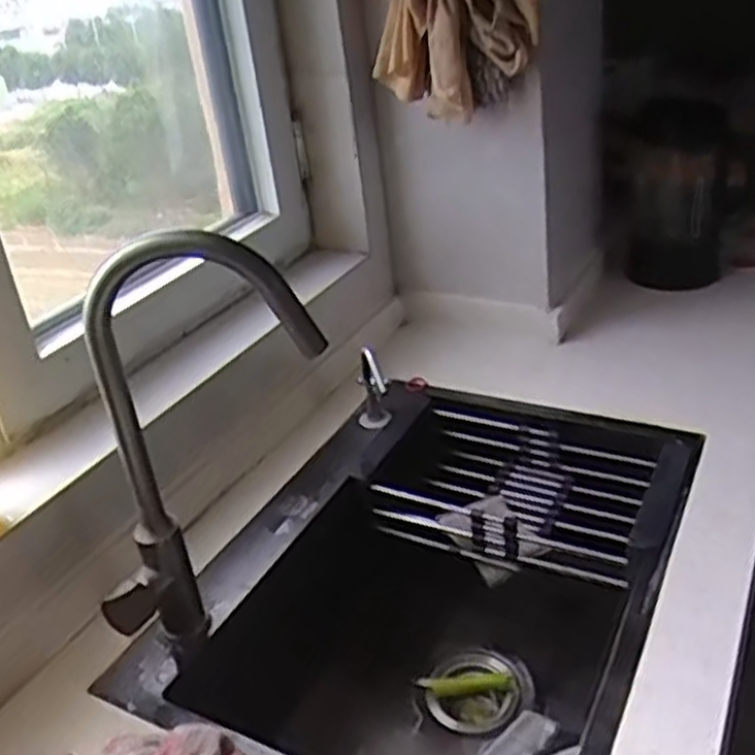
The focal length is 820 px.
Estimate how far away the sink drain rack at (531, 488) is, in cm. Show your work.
Edge pixels: (365, 474), (673, 528)
Real size ≈ 40.6 cm
Apparent size = √((673 - 365)² + (528 - 474)²) = 313 px
Depth = focal length · real size / apparent size = 820 · 40.6 / 313 = 106.4 cm
